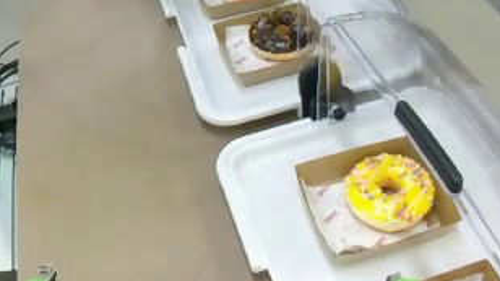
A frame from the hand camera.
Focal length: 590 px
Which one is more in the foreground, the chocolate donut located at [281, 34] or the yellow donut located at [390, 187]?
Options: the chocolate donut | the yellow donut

the yellow donut

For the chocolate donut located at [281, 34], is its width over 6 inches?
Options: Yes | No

No

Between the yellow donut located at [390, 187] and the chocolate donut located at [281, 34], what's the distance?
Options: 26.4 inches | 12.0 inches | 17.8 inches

12.0 inches

